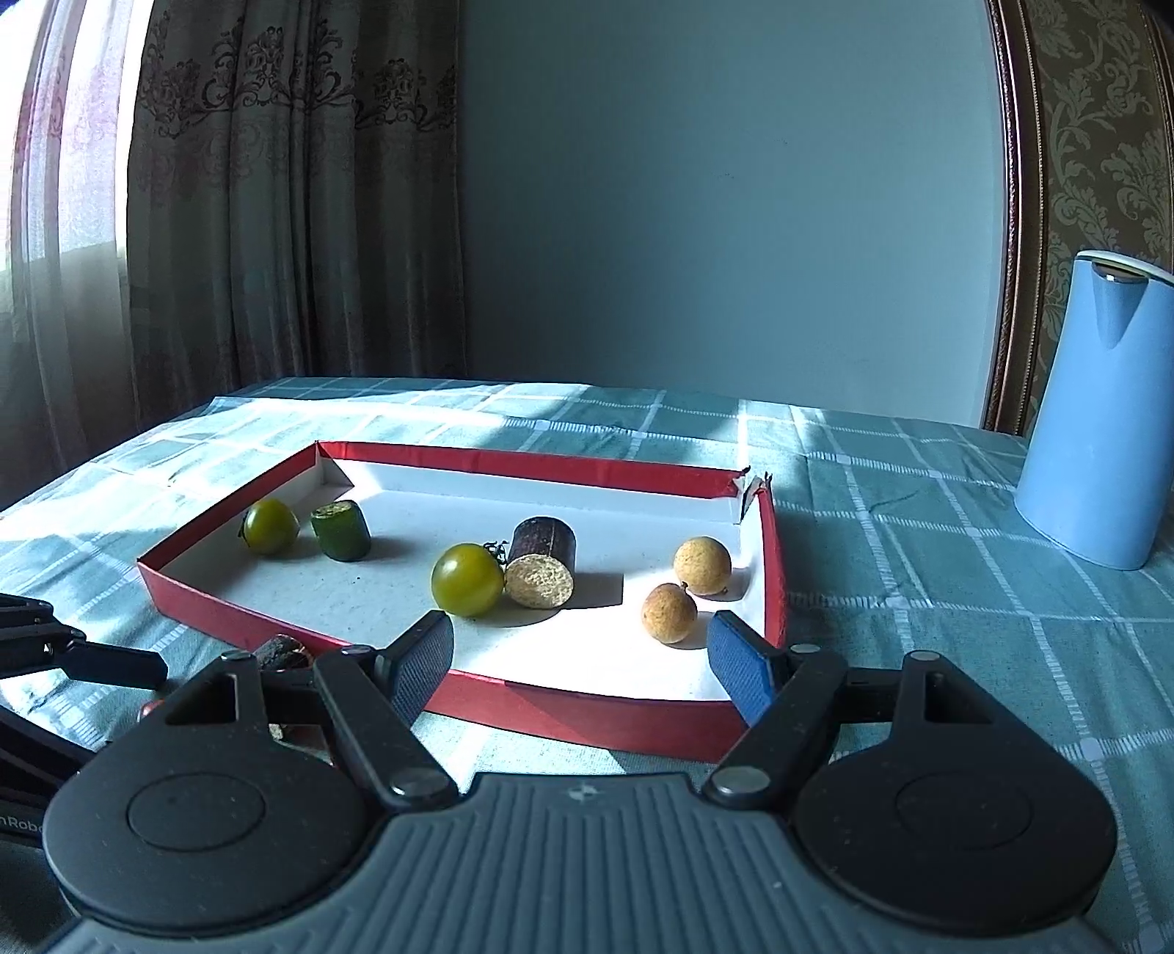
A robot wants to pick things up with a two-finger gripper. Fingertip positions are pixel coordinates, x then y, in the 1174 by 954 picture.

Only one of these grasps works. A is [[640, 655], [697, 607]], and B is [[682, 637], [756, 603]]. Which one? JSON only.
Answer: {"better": "A", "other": "finger_hits_object"}

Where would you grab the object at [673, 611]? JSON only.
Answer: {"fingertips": [[627, 648], [704, 609]]}

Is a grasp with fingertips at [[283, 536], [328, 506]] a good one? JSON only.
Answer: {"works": false, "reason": "misses"}

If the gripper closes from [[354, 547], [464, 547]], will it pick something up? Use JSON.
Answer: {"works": false, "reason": "finger_hits_object"}

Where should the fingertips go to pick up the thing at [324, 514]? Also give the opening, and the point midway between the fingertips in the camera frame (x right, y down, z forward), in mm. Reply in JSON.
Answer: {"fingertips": [[313, 572], [377, 520]], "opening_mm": 65, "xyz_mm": [-137, 33, 302]}

